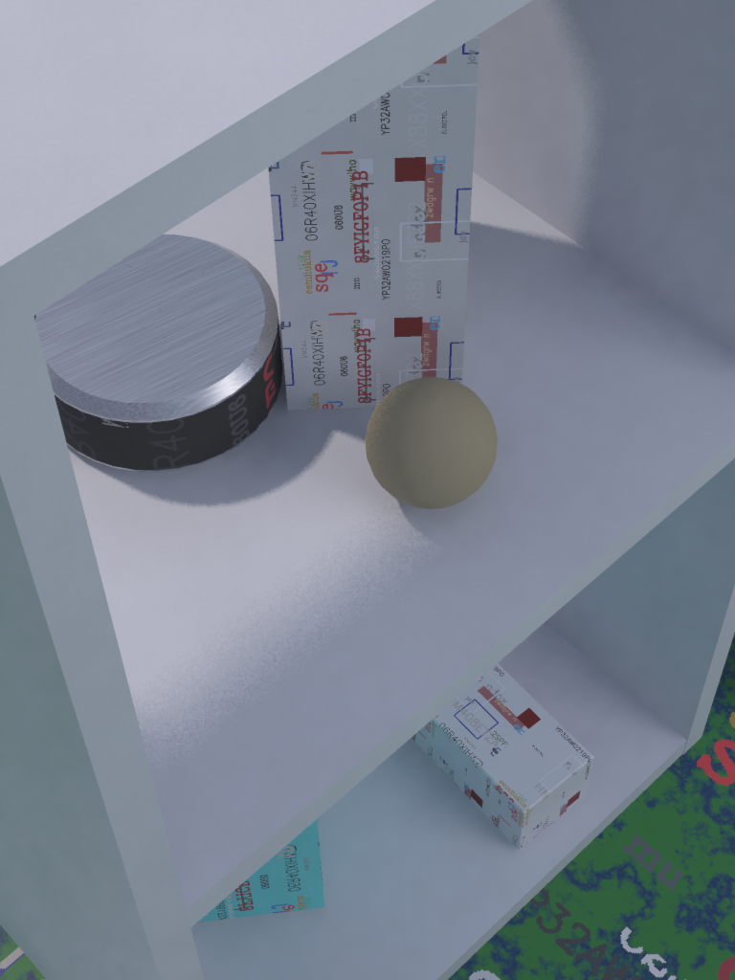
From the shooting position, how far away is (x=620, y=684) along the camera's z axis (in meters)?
0.79

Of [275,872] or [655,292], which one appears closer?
[655,292]

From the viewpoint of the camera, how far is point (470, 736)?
731mm

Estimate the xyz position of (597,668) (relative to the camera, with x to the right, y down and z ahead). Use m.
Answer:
(0.113, 0.087, 0.796)

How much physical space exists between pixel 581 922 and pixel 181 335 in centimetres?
35.0

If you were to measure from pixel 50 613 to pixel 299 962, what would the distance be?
0.43m

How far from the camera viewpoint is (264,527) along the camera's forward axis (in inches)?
21.05

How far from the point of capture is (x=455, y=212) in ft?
1.61

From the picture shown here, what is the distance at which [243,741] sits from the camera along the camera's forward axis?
0.49 meters

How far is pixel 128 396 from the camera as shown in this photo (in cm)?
52.3

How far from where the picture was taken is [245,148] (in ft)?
0.90

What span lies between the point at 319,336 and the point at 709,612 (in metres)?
0.25

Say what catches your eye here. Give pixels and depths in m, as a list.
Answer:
- ball (431, 442): 0.506 m

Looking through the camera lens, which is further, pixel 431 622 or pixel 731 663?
pixel 731 663

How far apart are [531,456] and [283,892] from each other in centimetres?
25.8

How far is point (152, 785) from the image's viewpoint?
1.291ft

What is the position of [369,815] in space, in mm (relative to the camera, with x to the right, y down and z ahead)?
(1, 150, 750)

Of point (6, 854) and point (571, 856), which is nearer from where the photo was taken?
point (6, 854)
